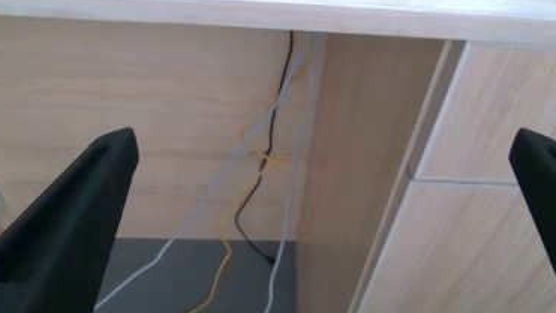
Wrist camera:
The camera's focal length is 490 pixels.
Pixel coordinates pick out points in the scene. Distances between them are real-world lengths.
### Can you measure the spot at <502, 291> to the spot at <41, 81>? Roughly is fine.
The distance is about 32 inches.

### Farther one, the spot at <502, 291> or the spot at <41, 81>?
The spot at <41, 81>, I'd say.

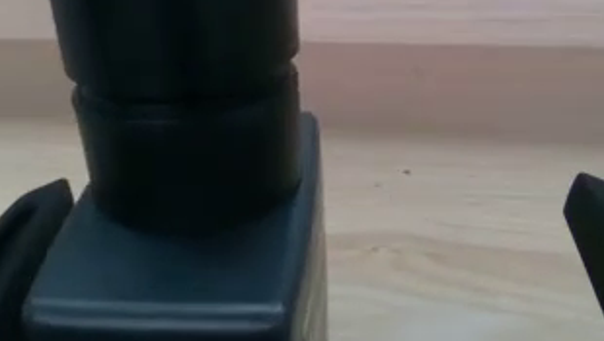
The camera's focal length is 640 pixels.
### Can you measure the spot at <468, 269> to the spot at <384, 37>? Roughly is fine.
The distance is about 9 inches.

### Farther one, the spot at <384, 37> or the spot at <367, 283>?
The spot at <384, 37>, I'd say.

